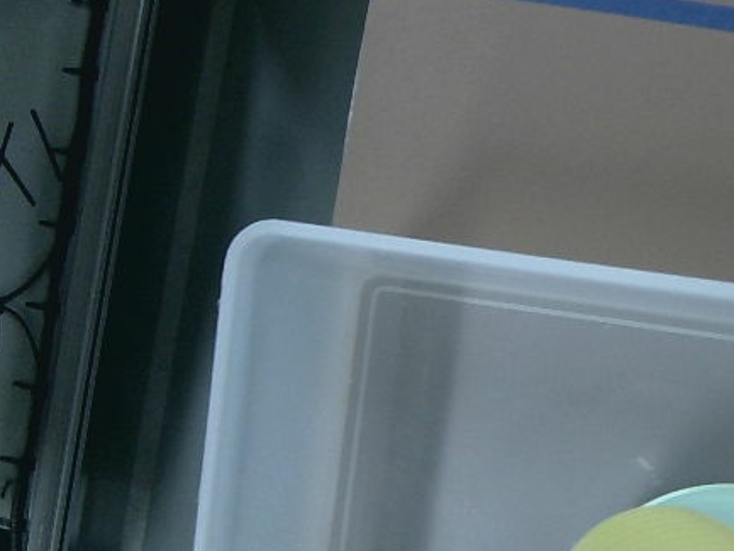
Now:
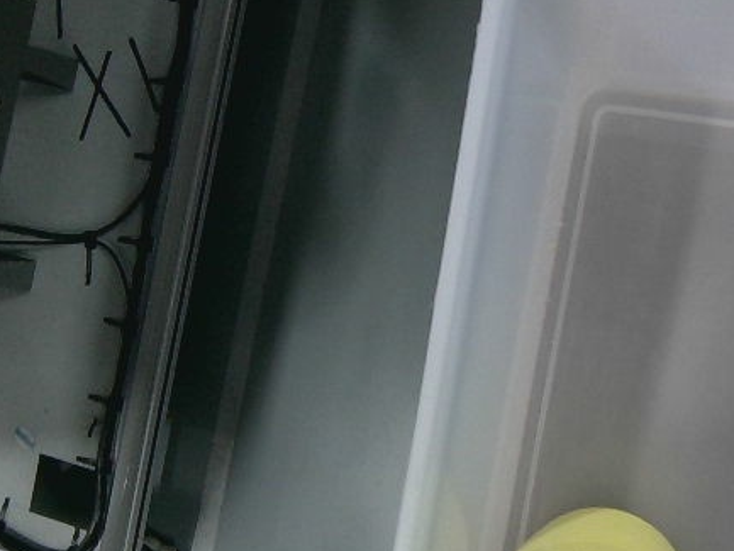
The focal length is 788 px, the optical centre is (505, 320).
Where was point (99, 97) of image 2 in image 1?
[2, 167]
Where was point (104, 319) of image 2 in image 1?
[13, 383]
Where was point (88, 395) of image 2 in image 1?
[0, 457]
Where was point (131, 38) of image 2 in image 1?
[32, 109]
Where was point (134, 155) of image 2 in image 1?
[39, 222]
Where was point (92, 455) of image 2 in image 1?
[5, 515]
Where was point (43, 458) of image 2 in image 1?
out of view
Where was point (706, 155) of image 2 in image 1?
[458, 325]
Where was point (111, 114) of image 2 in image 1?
[14, 183]
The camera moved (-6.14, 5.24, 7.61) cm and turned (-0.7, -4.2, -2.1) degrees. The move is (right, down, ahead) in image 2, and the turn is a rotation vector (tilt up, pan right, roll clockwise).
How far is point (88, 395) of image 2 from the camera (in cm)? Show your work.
In image 1: (0, 457)
Lens distortion: small
Without the rotation = (0, 457) rotated by (0.7, 4.2, 2.1) degrees = (75, 425)
Disparity in y = 425 - 395 = 30 px
Pixels from centre = 425 - 320 = 105 px
Depth = (focal length · move down - pixels from centre · move ahead) / disparity = (788 · 5.24 - 105 · 7.61) / 30 = (4129.12 - 799.05) / 30 = 3330.07 / 30 = 111.0 cm
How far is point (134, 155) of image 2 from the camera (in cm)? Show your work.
In image 1: (39, 222)
Lens distortion: small
Without the rotation = (39, 222) rotated by (0.7, 4.2, 2.1) degrees = (117, 201)
Disparity in y = 201 - 155 = 46 px
Pixels from centre = 201 - 320 = -119 px
Depth = (focal length · move down - pixels from centre · move ahead) / disparity = (788 · 5.24 - (-119) · 7.61) / 46 = (4129.12 - (-905.59)) / 46 = 5034.71 / 46 = 109.5 cm
